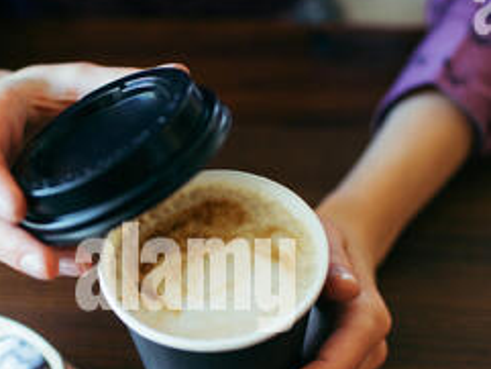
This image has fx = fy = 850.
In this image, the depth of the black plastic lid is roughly 29 cm.
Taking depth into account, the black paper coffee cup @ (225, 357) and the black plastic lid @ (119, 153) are 9 cm apart.
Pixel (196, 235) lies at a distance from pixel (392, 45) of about 28 cm.
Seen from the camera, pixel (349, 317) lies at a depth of 37 cm.
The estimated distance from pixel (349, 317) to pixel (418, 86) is 17 cm.
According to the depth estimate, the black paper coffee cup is 32 cm from the camera.
